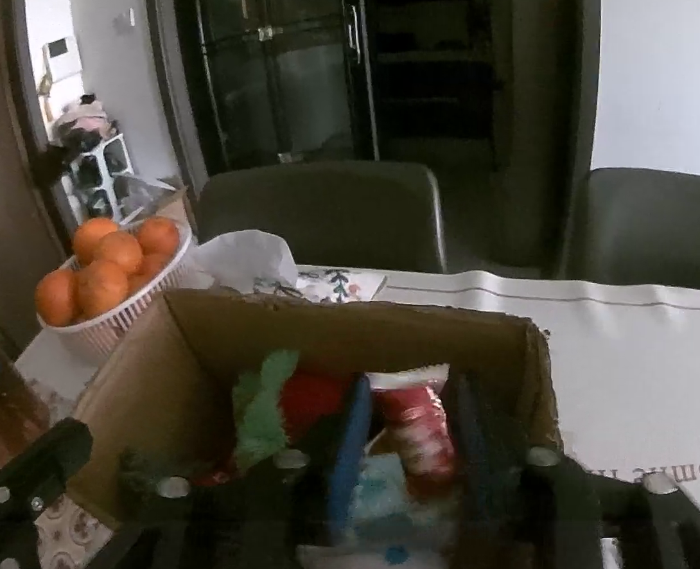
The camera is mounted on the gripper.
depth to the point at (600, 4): 72.6 centimetres
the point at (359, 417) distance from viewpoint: 10.0 centimetres
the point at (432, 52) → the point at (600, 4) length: 59.9 centimetres
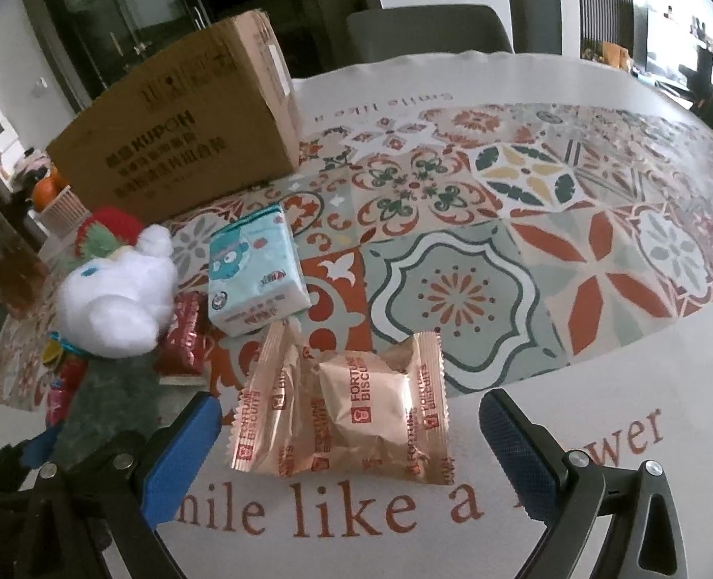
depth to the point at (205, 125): 20.4 centimetres
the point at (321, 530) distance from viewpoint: 10.2 centimetres
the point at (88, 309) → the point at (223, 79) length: 17.9 centimetres
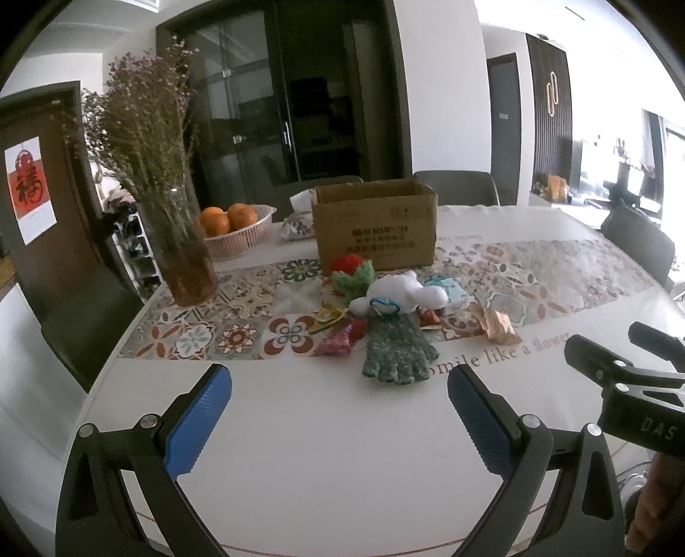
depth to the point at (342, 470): 22.8 centimetres
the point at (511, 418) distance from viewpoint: 6.5 centimetres
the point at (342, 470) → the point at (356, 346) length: 17.9 centimetres
